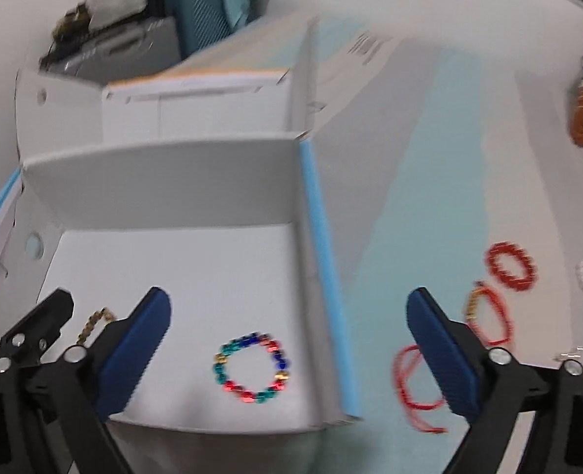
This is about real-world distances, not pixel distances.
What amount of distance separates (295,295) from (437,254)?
169mm

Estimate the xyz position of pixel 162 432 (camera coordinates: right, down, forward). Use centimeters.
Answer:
(-11.1, 17.3, 20.6)

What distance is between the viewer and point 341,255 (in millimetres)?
322

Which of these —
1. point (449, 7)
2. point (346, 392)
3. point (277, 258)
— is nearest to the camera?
point (346, 392)

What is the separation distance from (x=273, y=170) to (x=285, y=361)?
0.177 meters

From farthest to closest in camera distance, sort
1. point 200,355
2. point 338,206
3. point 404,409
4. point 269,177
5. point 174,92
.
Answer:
point 174,92, point 338,206, point 269,177, point 200,355, point 404,409

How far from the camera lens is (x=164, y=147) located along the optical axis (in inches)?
10.12

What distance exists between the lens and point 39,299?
0.880ft

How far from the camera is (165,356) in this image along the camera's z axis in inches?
9.75

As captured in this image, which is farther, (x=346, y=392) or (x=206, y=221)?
(x=206, y=221)

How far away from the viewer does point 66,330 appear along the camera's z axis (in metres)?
0.250

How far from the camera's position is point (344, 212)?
363mm

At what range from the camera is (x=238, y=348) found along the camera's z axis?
0.839ft

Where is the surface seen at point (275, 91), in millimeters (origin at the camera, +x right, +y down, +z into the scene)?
(-26, -236, 451)

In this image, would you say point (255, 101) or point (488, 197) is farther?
point (255, 101)

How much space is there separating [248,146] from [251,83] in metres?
0.247

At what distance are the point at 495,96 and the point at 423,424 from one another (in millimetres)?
854

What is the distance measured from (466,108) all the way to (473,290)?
1.732 feet

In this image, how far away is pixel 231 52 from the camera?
0.760 meters

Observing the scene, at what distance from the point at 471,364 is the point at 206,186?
279 mm

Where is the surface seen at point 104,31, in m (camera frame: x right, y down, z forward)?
(-0.570, -0.601, 0.619)

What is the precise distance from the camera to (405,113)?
558 millimetres

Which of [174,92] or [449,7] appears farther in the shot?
[449,7]
